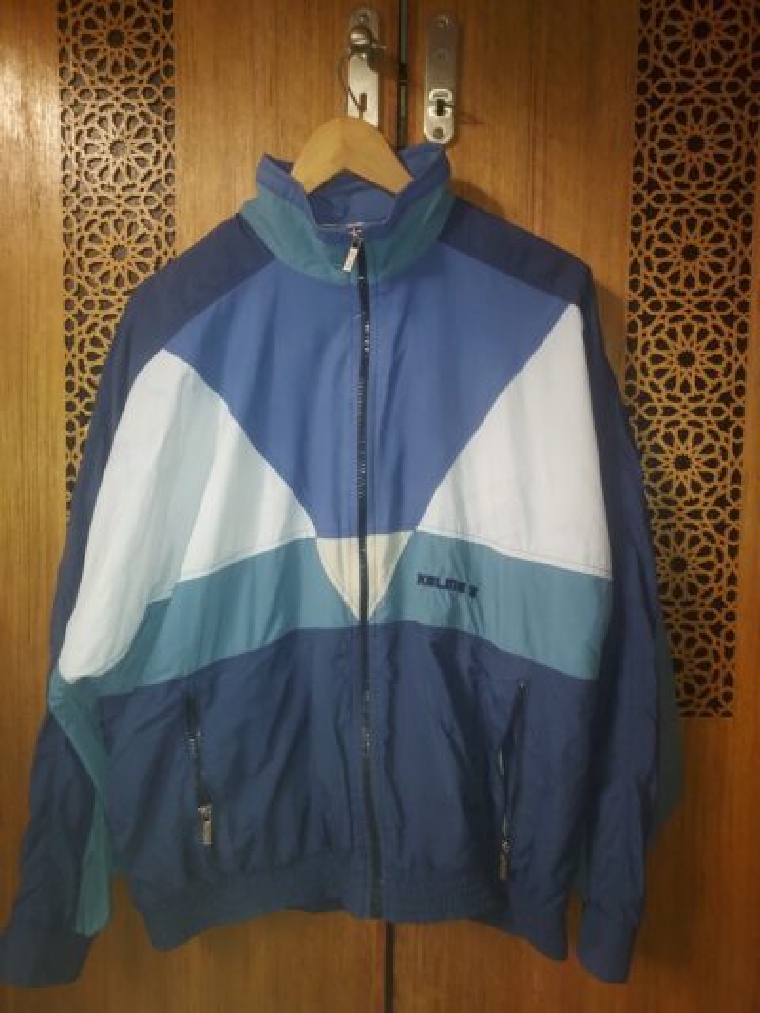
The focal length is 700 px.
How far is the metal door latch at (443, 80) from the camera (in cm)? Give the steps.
Edge pixels: (443, 14), (438, 144)
Actual size ≈ 14.0 cm
Apparent size = √((443 − 438)² + (144 − 14)²) = 130 px
Distance from the camera = focal length × actual size ÷ apparent size = 700 × 14.0 ÷ 130 = 75.4 cm
